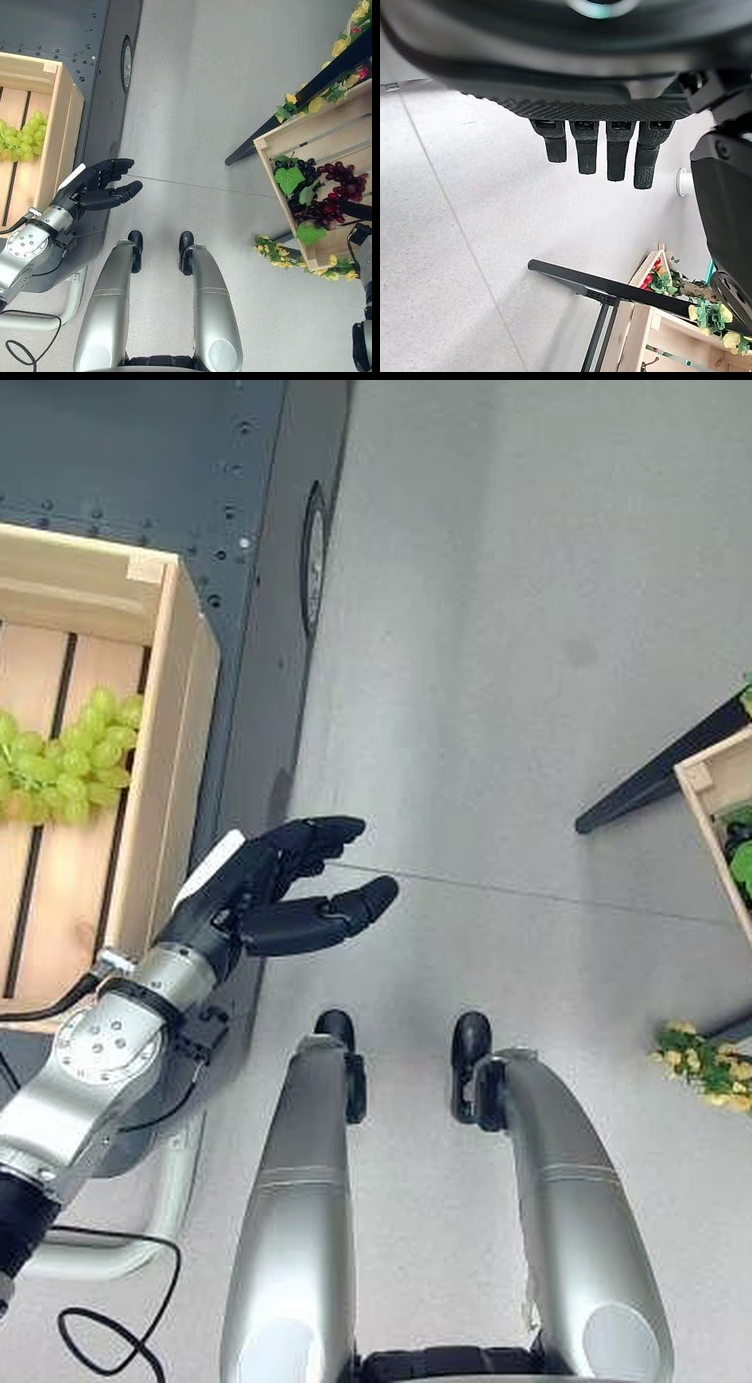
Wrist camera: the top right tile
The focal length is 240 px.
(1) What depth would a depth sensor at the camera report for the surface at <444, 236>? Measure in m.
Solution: ~0.570 metres
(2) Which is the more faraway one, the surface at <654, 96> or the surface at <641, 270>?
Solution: the surface at <641, 270>
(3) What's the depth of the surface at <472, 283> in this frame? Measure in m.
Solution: ~0.612 metres
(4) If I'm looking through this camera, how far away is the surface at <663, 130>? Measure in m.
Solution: ~0.115 metres
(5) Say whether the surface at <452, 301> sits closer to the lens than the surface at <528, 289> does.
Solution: yes
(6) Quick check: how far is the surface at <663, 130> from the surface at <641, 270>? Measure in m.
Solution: ~1.320 metres
